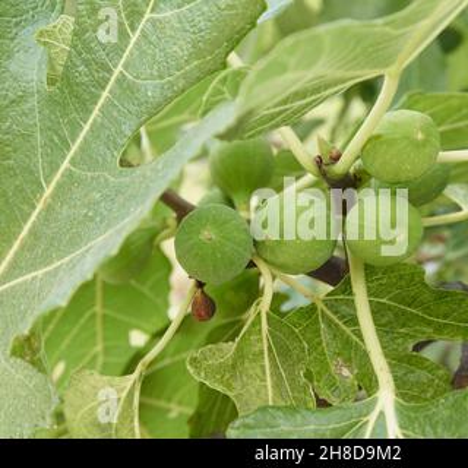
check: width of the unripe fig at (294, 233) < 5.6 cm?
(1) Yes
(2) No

(1) Yes

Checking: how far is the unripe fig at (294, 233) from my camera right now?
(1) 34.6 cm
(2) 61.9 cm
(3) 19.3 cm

(2) 61.9 cm

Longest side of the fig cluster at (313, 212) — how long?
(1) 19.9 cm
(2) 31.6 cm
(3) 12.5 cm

(3) 12.5 cm

